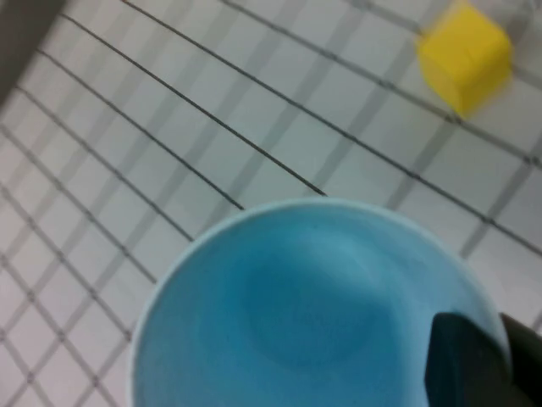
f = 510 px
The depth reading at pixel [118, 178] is 38 cm.
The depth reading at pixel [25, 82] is 45 cm.
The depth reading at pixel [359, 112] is 31 cm.
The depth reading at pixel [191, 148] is 36 cm.
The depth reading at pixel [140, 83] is 39 cm.
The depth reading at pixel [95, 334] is 35 cm.
